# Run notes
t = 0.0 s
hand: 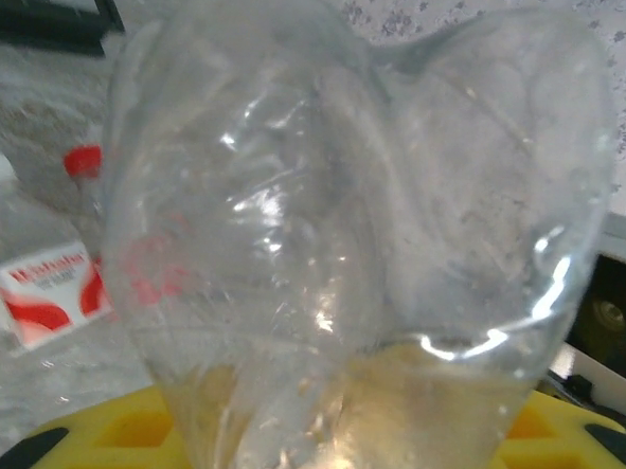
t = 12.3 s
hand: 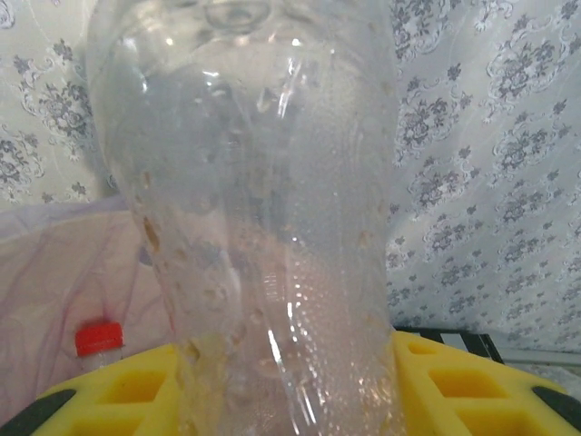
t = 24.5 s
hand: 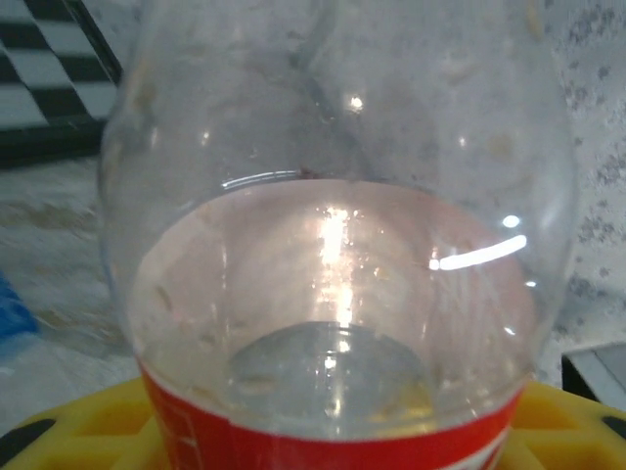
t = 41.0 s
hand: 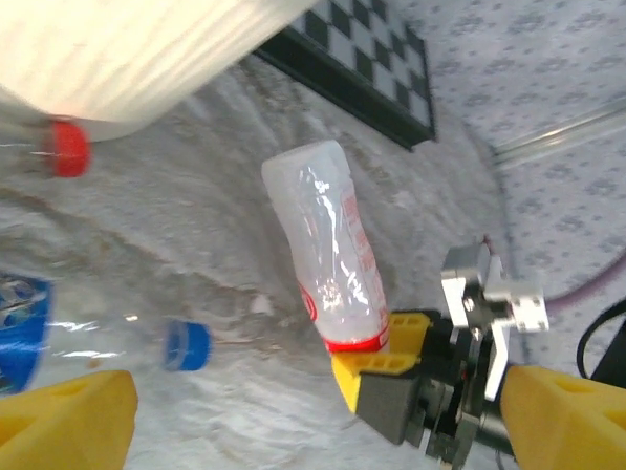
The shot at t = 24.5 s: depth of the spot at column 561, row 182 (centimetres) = 52.3
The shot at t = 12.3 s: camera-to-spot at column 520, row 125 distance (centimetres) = 32.4
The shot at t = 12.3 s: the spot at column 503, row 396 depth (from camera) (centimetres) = 6.2
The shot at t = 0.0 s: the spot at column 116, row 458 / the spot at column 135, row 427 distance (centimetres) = 0.9
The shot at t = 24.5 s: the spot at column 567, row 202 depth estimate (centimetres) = 52.8
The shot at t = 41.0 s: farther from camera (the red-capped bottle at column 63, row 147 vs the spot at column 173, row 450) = spot at column 173, row 450
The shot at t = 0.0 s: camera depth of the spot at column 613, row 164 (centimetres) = 51.1
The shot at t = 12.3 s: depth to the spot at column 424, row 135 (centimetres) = 32.4
